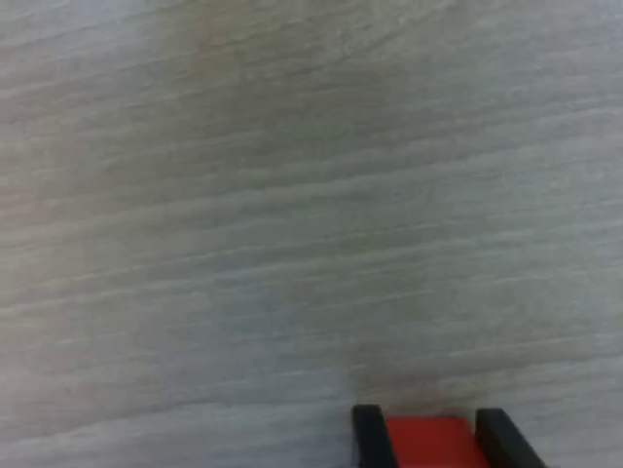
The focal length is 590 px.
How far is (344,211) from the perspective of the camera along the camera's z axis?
16.0 centimetres

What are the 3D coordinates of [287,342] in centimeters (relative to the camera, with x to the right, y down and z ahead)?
(-0.6, 3.0, 16.9)

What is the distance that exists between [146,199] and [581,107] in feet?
0.378

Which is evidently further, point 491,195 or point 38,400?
point 38,400

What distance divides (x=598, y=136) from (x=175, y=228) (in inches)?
4.43

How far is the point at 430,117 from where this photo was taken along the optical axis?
0.153 meters

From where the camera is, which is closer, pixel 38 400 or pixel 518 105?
pixel 518 105

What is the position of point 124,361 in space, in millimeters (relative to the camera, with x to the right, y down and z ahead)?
(-54, 36, 173)

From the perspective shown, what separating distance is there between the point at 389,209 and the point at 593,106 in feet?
0.184

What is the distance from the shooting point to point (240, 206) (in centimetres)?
16.2

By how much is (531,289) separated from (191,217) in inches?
3.70

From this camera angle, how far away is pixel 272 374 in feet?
0.561

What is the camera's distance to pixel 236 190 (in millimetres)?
161

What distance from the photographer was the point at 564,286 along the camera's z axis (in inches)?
6.29

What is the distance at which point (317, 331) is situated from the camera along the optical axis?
167 millimetres

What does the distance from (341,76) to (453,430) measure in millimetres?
99

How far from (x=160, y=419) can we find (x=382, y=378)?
0.066m

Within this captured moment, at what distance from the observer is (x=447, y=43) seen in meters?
0.149

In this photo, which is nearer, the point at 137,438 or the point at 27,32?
the point at 27,32

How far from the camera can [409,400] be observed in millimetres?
170

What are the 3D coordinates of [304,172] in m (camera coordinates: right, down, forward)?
(-0.002, -0.017, 0.158)
